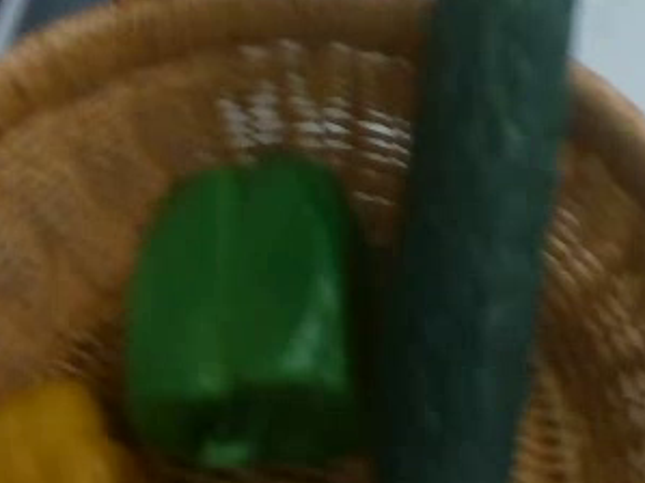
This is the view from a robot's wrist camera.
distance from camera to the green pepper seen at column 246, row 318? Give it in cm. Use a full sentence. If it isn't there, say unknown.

The scene depth at the green pepper seen at column 246, row 318 is 33.3 centimeters.

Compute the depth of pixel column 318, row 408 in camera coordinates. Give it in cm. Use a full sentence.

The scene depth at pixel column 318, row 408 is 33.8 centimeters.

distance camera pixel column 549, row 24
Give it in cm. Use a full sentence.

The estimated depth of pixel column 549, row 24 from the camera is 31.0 centimeters.

